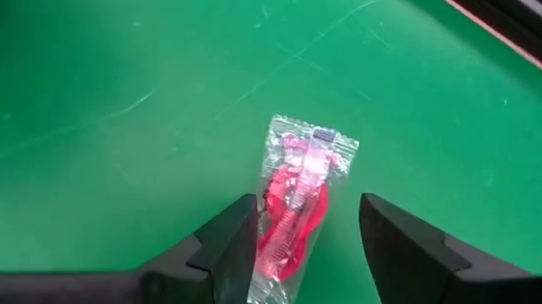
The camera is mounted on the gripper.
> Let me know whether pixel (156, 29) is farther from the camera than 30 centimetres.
No
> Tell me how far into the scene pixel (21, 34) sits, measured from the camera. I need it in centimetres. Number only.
12.6
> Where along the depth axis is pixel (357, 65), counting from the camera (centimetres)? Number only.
14.4
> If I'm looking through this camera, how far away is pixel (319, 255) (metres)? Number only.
0.121
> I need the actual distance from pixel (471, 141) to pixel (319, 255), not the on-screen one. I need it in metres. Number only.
0.091
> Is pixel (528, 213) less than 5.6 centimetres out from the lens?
No
